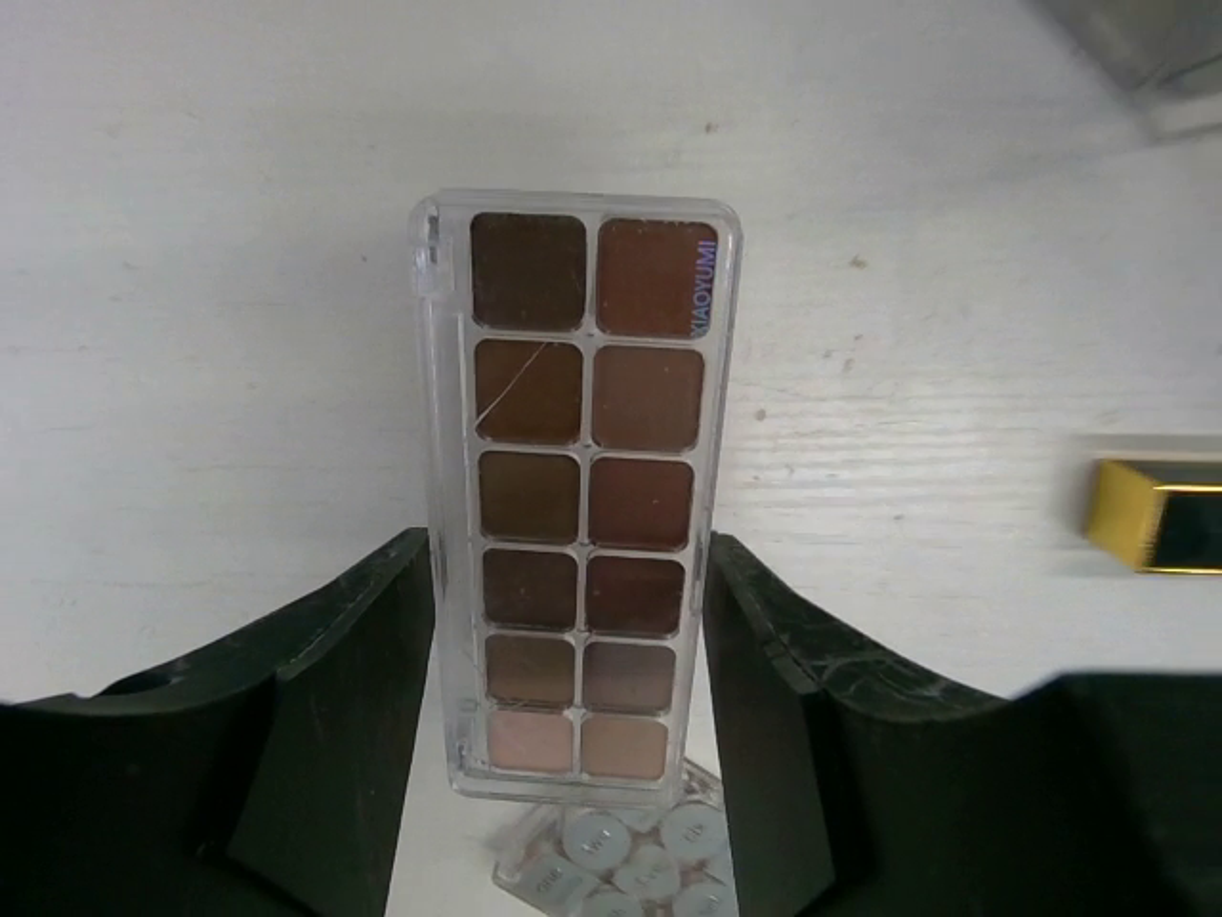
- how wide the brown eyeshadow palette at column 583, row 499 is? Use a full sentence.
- The width of the brown eyeshadow palette at column 583, row 499 is 50mm.
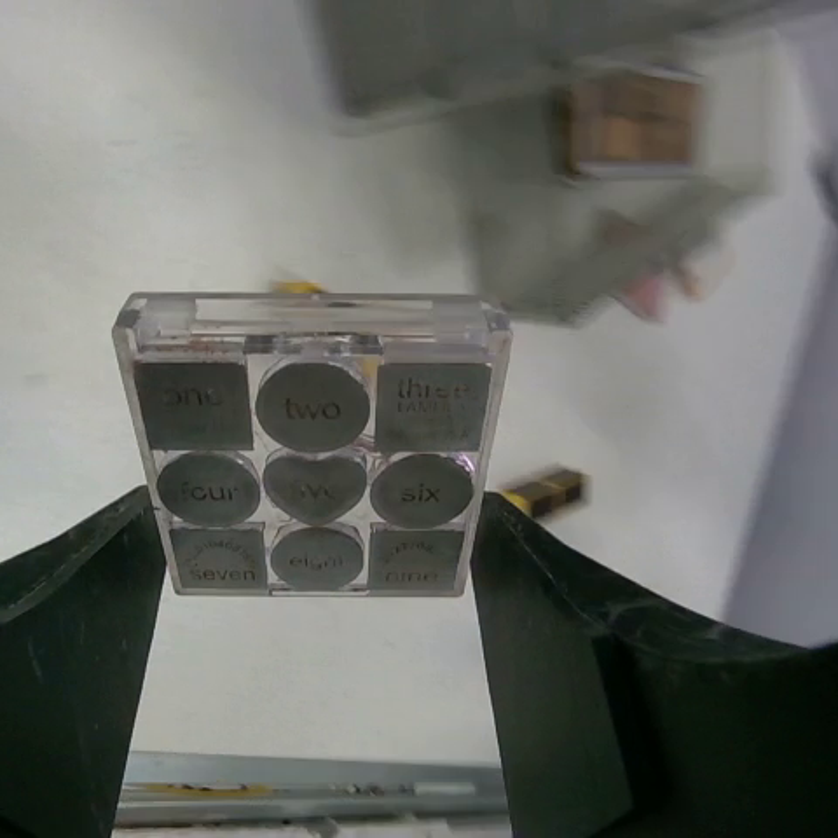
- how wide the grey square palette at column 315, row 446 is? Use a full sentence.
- The width of the grey square palette at column 315, row 446 is 56mm.
